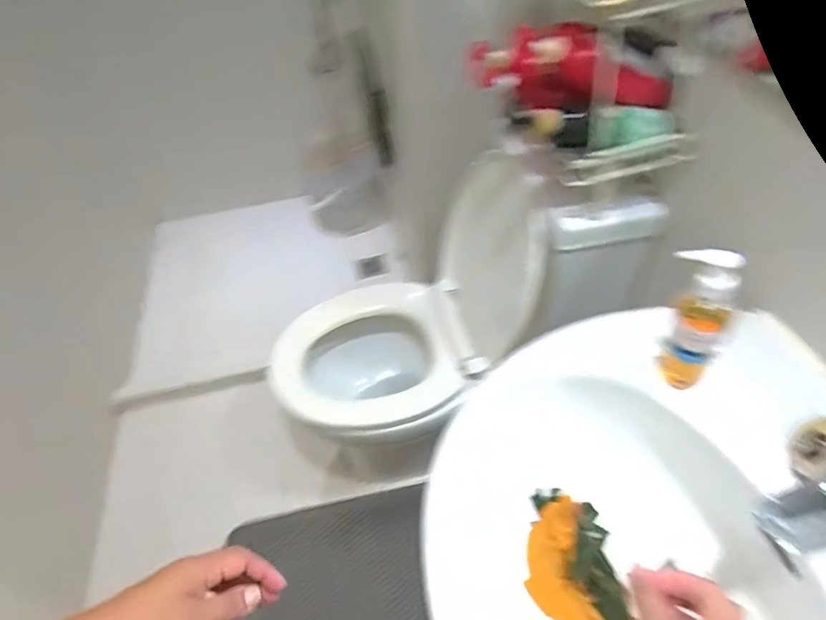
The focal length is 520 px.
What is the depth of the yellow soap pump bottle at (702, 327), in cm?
52.7
